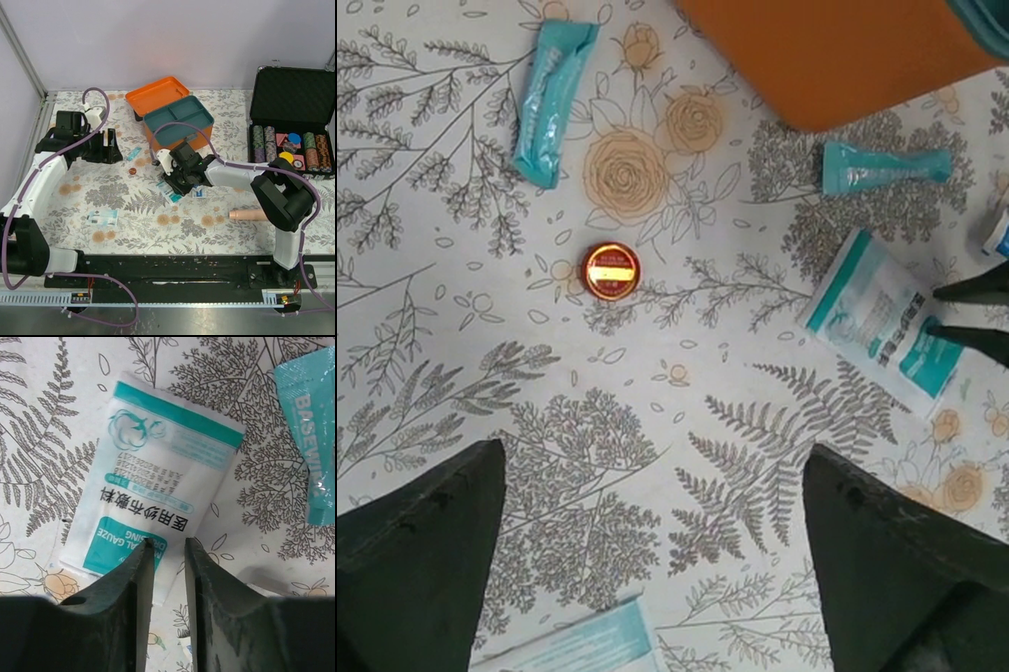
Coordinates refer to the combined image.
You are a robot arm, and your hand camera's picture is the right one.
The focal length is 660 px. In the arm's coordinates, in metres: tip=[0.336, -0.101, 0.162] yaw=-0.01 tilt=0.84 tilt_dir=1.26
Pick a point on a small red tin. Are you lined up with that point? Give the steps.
Small red tin: at (609, 270)
Spot straight below the gripper: (547, 389)
Gap right in the image ≈ 0.025 m
Gap up in the image ≈ 0.052 m
Image right, in the arm's axes = (cos(yaw), sin(yaw)) = (cos(-0.01), sin(-0.01)) = (1.000, -0.010)
Image up, in the arm's axes = (-sin(yaw), cos(yaw)) = (0.010, 1.000)
Move = gap right × image right + gap up × image up = 0.025 × (1.000, -0.010) + 0.052 × (0.010, 1.000) = (0.026, 0.052) m
Target = tip + move = (0.336, -0.101) + (0.026, 0.052) = (0.362, -0.049) m
Length of the move = √(0.026² + 0.052²) = 0.058 m
Lined up (within 0.02 m)? 0.058 ≥ 0.02, so no
